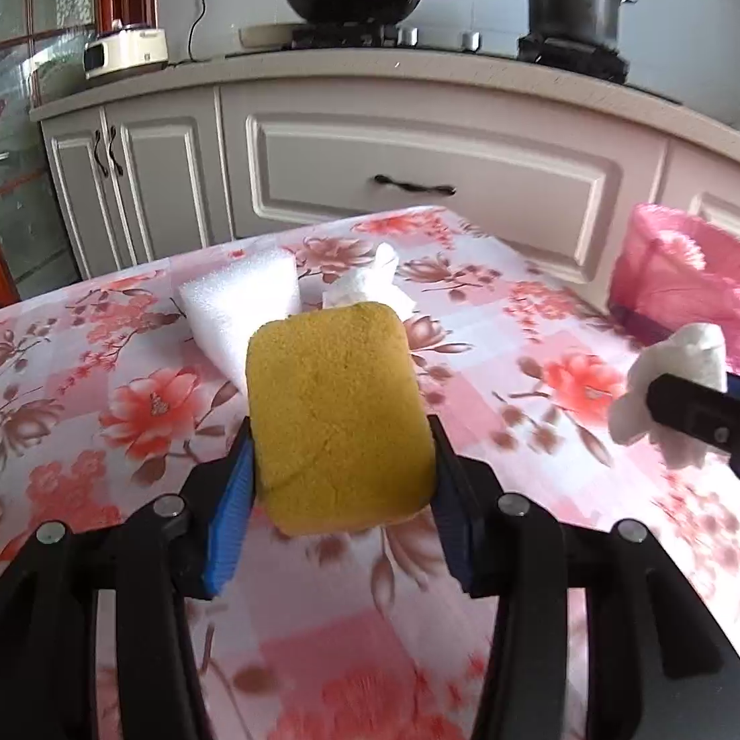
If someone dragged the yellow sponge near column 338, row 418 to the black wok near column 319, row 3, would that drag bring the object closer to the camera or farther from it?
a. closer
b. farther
b
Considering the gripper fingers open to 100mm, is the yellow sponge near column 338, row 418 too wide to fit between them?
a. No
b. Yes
a
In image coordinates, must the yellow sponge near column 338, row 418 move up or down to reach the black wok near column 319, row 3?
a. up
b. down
a
